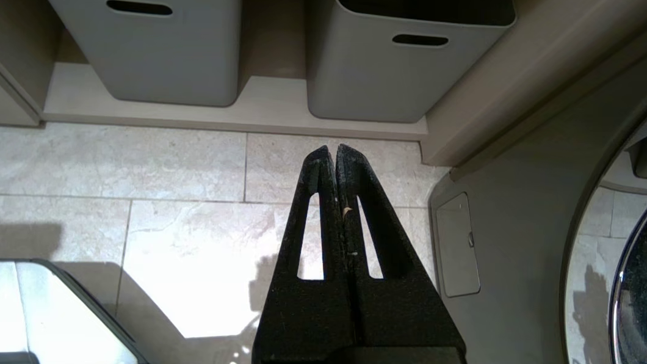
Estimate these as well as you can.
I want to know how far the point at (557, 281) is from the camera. 0.463 m
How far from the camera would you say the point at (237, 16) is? 0.524 m
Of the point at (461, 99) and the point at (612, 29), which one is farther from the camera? The point at (461, 99)
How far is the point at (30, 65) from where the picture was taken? 0.624 m
